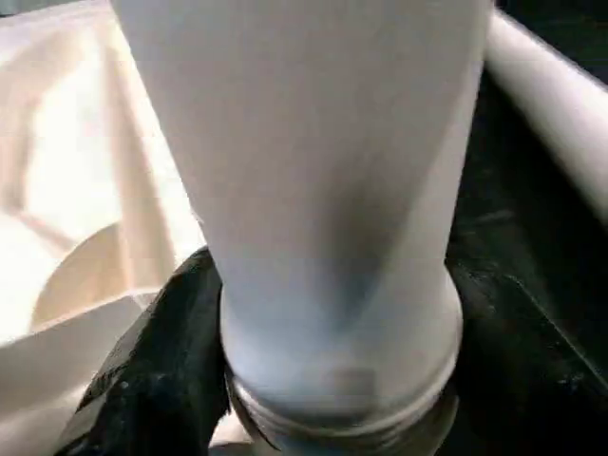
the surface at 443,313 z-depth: 0.072 meters
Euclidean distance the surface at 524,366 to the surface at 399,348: 0.021 meters
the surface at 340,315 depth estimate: 0.063 meters
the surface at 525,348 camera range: 0.063 meters
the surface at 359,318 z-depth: 0.064 meters
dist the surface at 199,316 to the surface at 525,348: 0.058 meters
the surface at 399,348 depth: 0.069 meters
